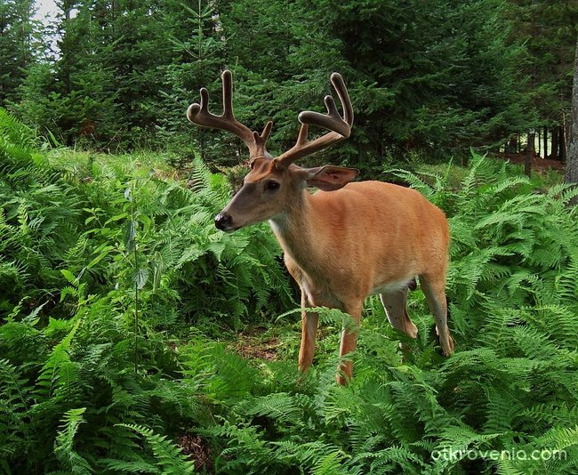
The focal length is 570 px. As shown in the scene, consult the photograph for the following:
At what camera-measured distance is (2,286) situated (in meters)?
4.86

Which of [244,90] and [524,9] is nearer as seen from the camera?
[244,90]

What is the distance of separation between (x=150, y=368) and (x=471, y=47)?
867cm

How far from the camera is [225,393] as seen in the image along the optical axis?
12.4 ft

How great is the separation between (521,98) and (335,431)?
11539 mm

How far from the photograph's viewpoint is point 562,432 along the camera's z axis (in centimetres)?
300

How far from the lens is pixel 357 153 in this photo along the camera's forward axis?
8477 millimetres

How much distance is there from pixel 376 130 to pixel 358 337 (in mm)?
5405

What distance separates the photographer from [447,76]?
8656 millimetres

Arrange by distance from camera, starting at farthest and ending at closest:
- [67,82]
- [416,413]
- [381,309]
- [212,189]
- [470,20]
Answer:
[67,82] > [470,20] > [212,189] > [381,309] > [416,413]

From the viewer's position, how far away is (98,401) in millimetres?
3498

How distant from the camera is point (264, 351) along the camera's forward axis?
5559 millimetres

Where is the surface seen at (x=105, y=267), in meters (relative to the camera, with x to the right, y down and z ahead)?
(-1.70, 0.28, 5.33)

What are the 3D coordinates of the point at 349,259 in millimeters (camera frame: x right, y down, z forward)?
(449, 163, 4297)

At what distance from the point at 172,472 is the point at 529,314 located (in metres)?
3.17

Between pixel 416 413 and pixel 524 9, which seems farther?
pixel 524 9

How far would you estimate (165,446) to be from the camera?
2.99m

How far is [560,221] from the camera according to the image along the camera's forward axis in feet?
22.9

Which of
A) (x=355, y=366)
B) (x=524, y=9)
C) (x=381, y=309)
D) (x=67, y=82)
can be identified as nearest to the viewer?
(x=355, y=366)

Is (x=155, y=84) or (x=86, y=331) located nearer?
(x=86, y=331)

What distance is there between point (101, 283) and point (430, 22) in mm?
6170

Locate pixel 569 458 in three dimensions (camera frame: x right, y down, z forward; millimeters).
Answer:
(1490, 1174, 3051)

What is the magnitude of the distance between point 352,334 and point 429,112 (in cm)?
578
